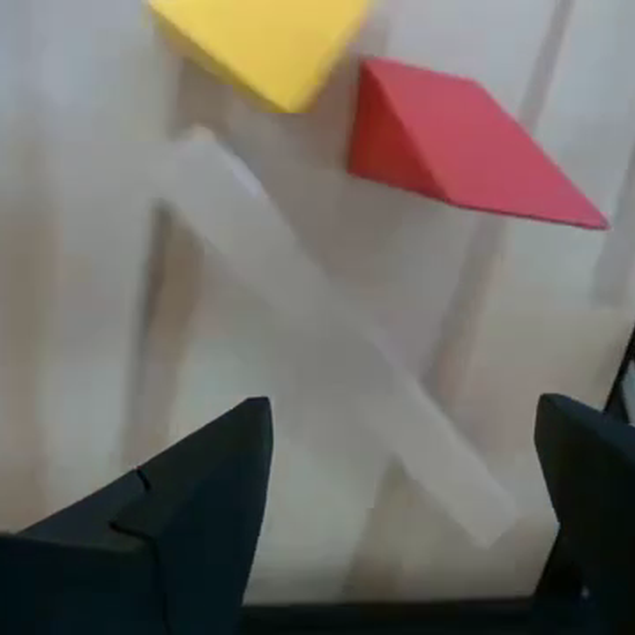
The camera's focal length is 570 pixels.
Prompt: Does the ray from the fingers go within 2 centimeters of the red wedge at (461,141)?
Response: no

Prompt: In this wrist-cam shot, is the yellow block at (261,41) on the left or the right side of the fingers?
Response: The answer is left.

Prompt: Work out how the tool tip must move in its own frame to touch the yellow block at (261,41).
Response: You'd move 2.5 centimeters left, 6.7 centimeters up and 0.8 centimeters forward.

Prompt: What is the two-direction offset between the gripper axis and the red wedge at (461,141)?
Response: To center the red wedge at (461,141) on the tool axis, the gripper moves 0.9 centimeters right and 5.1 centimeters up.

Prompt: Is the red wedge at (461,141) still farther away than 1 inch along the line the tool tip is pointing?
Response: no

